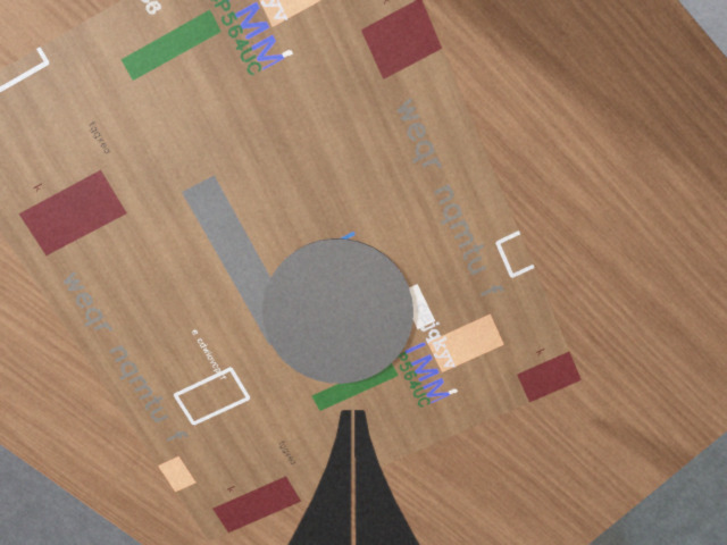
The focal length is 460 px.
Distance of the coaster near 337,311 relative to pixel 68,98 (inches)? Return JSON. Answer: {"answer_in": 8.3}
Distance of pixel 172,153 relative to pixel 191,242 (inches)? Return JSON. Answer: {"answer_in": 2.2}
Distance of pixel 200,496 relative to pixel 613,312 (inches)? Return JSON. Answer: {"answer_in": 12.8}
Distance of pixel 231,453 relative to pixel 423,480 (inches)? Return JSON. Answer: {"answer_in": 5.6}
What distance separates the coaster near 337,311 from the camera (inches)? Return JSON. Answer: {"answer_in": 12.1}
